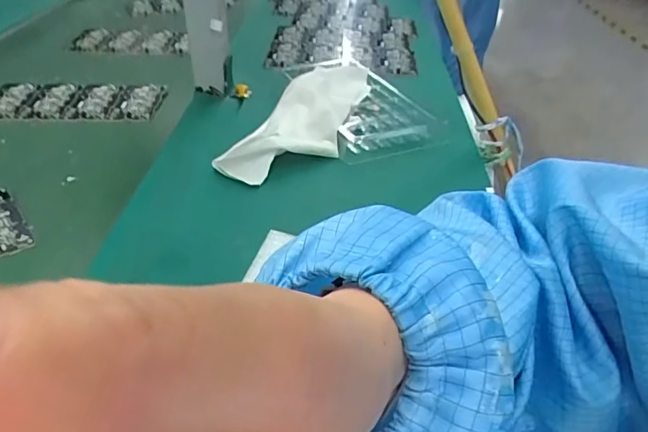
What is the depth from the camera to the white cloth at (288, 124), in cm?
56.4
